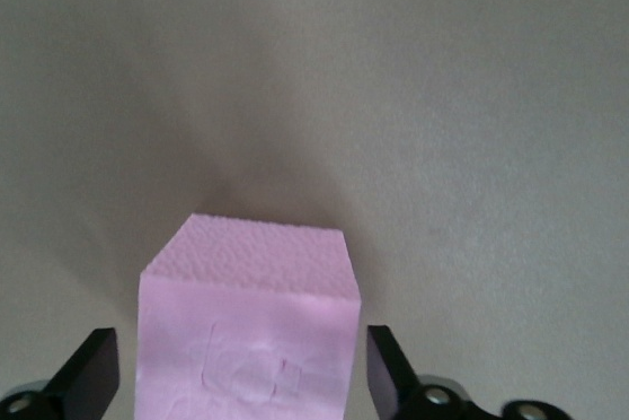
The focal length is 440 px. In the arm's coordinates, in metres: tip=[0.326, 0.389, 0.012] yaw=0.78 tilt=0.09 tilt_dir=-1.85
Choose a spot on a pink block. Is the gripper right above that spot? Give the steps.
Pink block: at (249, 305)
Going straight down, the gripper lands at: (242, 335)
Offset right in the image: about 0.008 m
Offset up in the image: about 0.034 m
Image right, in the arm's axes = (cos(yaw), sin(yaw)) = (cos(0.78), sin(0.78)) = (0.711, 0.703)
Image up, in the arm's axes = (-sin(yaw), cos(yaw)) = (-0.703, 0.711)
Move = offset right * image right + offset up * image up = 0.008 * (0.711, 0.703) + 0.034 * (-0.703, 0.711) = (-0.018, 0.030) m
Goal = tip + move = (0.326, 0.389) + (-0.018, 0.030) = (0.308, 0.419) m
Distance to move = sqrt((-0.018)^2 + 0.030^2) = 0.035 m
Lined up (within 0.02 m)? 0.035 >= 0.02, so no
